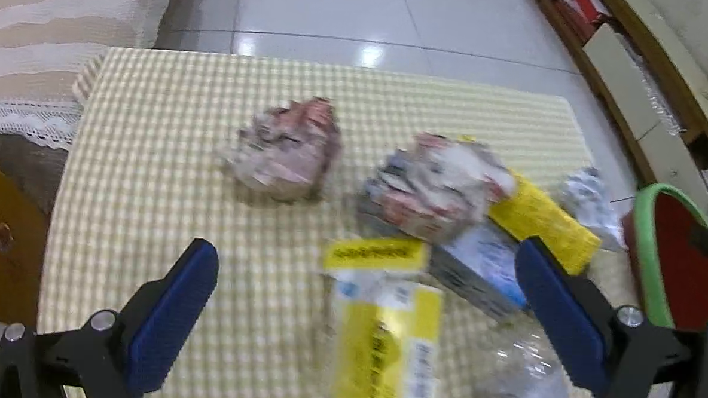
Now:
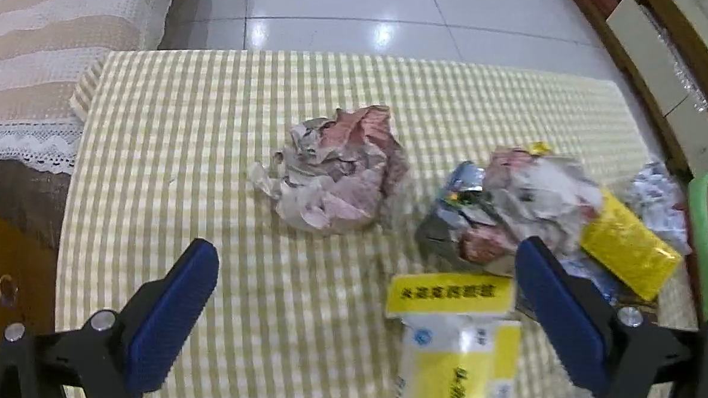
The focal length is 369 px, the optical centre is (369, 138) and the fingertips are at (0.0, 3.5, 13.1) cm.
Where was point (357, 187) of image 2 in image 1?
[299, 158]
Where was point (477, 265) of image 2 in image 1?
[394, 226]
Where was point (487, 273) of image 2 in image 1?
[405, 235]
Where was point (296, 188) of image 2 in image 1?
[251, 156]
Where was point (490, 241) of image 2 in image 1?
[405, 204]
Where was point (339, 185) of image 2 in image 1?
[286, 156]
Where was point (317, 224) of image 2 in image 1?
[264, 181]
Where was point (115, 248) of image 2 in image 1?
[101, 217]
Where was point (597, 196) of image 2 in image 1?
[509, 180]
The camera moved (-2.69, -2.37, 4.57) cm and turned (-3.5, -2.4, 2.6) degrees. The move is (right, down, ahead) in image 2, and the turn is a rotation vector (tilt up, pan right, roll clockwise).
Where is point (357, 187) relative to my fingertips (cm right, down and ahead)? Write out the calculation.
In image 1: (299, 158)
Lens distortion: small
Corrected for the turn = (299, 158) rotated by (3.5, 2.4, -2.6) degrees = (315, 138)
Parallax in y = 138 - 187 = -49 px
Pixels from centre = 138 - 138 = 0 px
Depth = (focal length · move down - pixels from centre · move ahead) / parallax = (369 · (-2.37) - 0 · 4.57) / (-49) = (-874.53 - 0) / (-49) = -874.53 / (-49) = 17.8 cm
Right of the camera = (x - centre x) · depth / focal length = (357 - 369) · 17.8 / 369 = -0.6 cm
Down from the camera = (y - centre y) · depth / focal length = (187 - 138) · 17.8 / 369 = 2.4 cm
From the fingertips = (right, down, depth) - fingertips = (-0.6, 2.4, 17.8) - (0.0, 3.5, 13.1) = (-0.6, -1.1, 4.7) cm
Between the fingers? no
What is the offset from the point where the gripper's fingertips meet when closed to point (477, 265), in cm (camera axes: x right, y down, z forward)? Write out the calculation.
In image 1: (394, 226)
Lens distortion: too large to triangulate
Depth ≈ 17.6 cm
Right of the camera ≈ 5.5 cm
Down from the camera ≈ 6.5 cm
From the fingertips = (right, down, depth) - fingertips = (5.5, 6.5, 17.6) - (0.0, 3.5, 13.1) = (5.5, 3.0, 4.5) cm
Between the fingers? no
